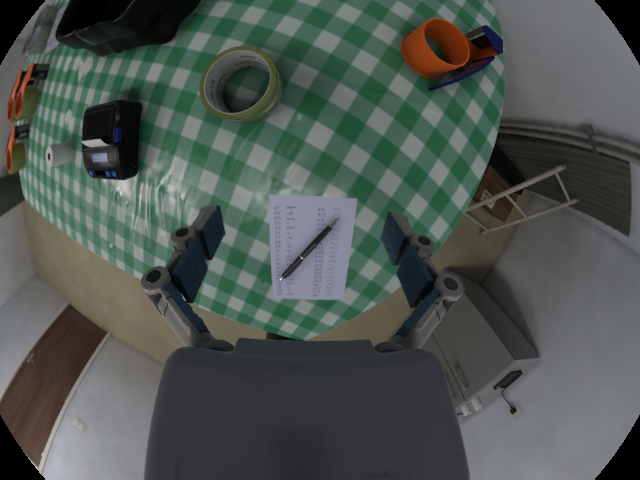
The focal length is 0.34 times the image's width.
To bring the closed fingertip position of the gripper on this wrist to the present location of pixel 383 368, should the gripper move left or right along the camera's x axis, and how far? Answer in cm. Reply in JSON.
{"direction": "right", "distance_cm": 2.5}

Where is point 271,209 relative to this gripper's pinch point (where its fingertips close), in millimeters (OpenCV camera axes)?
(-59, -32, 168)

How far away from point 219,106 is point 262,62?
7.5cm

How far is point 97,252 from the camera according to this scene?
1.045 feet

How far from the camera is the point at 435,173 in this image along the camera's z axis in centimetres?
29.3

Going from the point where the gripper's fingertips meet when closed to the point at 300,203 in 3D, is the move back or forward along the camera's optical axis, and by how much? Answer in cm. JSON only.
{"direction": "forward", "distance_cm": 16.6}

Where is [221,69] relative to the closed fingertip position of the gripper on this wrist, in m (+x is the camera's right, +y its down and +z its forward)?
(-0.109, -0.194, 0.051)

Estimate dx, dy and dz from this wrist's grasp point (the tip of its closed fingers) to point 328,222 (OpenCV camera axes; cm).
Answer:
(2.3, -1.4, 18.1)

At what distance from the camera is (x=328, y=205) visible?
30.9 centimetres

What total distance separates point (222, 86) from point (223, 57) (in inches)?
2.30

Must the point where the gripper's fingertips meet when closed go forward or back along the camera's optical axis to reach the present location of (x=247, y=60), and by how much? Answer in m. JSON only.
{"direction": "forward", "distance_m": 0.057}

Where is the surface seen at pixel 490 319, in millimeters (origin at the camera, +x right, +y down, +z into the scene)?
(909, 424, 870)

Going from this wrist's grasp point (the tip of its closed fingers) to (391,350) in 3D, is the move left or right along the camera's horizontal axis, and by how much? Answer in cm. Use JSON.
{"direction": "right", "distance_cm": 3.3}

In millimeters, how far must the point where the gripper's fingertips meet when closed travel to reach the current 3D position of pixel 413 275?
74

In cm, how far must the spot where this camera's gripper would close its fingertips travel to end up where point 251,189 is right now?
18.6

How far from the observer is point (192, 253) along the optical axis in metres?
0.094

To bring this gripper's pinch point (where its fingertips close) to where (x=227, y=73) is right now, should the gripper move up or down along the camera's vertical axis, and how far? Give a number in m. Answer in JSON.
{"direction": "up", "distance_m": 0.203}

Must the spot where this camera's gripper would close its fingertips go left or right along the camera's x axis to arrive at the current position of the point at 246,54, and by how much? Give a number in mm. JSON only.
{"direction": "left", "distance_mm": 73}

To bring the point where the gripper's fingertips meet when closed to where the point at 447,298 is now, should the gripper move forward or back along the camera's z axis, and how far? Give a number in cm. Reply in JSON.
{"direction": "back", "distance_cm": 5.6}

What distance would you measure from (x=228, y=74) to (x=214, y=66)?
0.045m
